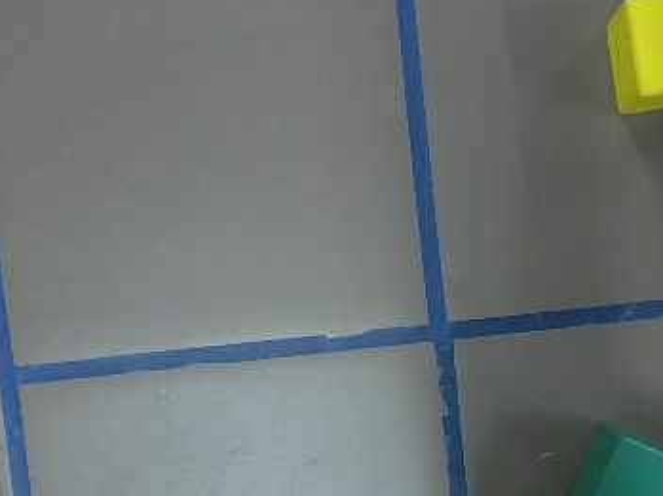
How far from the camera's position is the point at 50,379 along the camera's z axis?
1.641 feet

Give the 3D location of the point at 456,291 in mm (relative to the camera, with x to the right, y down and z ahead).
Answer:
(69, 24, 481)

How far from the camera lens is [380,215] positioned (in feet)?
1.596

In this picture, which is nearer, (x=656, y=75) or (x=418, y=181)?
(x=656, y=75)

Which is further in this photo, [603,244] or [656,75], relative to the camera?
[603,244]

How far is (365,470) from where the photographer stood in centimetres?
48.2

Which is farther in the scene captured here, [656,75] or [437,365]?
[437,365]

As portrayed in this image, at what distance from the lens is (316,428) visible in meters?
0.486

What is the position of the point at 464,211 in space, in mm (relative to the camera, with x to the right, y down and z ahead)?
(73, -20, 482)

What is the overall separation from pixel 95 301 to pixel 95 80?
0.119 meters

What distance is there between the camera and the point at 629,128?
1.559 feet

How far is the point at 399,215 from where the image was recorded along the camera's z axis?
486 mm

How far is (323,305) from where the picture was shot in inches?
19.20

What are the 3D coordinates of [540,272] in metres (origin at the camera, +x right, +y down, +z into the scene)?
(0.115, 0.013, 0.477)

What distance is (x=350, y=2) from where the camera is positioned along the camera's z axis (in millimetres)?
492

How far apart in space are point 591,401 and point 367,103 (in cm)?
20.5

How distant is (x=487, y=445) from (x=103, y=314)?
22.3cm

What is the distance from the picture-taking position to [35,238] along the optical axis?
504mm

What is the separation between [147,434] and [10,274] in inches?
4.50

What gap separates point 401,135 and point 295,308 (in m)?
0.111

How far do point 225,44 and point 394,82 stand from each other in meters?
0.093
